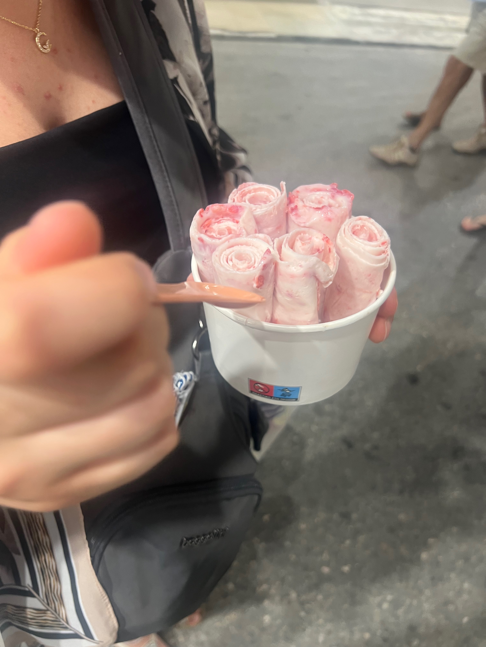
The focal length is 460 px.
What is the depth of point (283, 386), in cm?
28.3
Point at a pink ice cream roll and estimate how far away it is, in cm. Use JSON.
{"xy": [357, 267], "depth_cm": 24.9}
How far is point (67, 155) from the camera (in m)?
0.280
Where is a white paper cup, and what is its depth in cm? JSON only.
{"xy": [291, 351], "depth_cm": 25.9}
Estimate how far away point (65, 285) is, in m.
0.126
